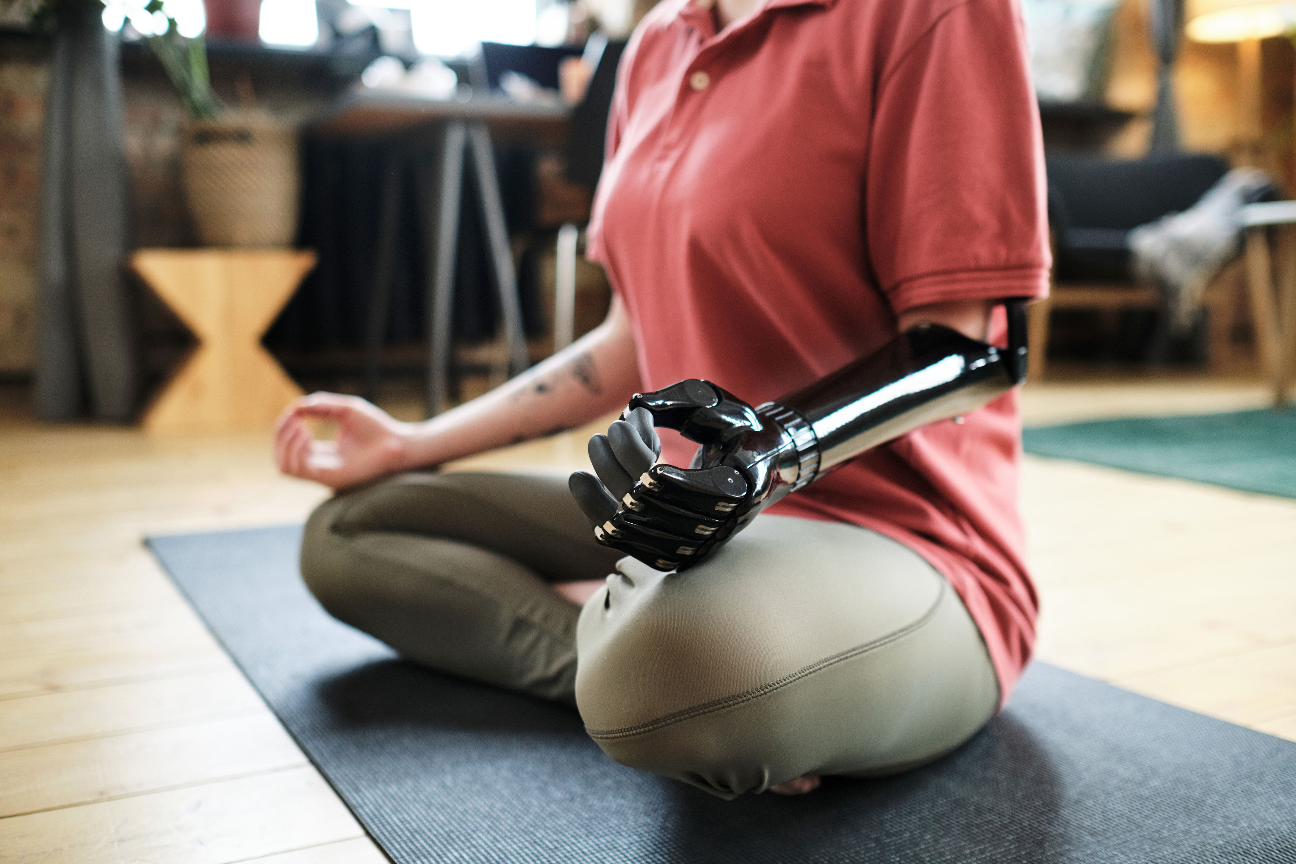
- Of the two, the blurred desk at (441, 207) and the draped blanket, which one is farther back?
- The farther one is the draped blanket.
- What's the distance from my viewpoint to the prosthetic forearm shaft at (787, 437) (metres)? Roughly is fine.
- Maybe 1.5 metres.
- Is the woven basket planter nearer to the camera than the olive green pants, or the other way round?
- The olive green pants is closer to the camera.
- Hey, how wide's the woven basket planter (metres)? Roughly is fine.
- It's about 0.3 metres across.
- Would the prosthetic forearm shaft at (787, 437) make it through a 0.05 metres-wide passage?
- no
